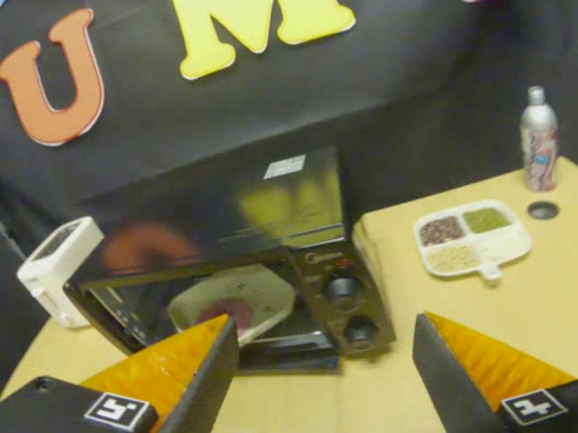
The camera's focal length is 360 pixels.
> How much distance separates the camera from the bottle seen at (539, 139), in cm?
Estimated at 44.1cm.
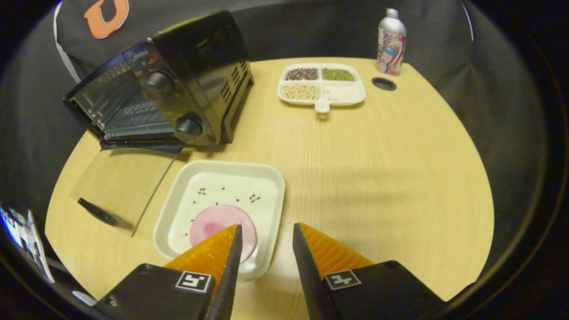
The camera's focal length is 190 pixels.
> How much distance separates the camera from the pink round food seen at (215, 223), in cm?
Estimated at 19.5cm.
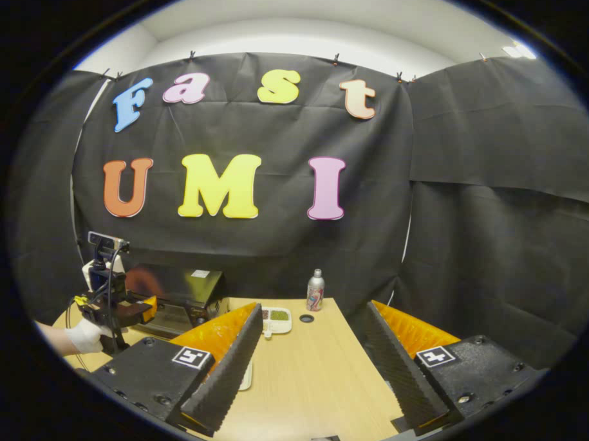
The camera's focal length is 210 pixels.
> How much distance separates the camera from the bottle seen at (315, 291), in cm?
Estimated at 70.3cm.
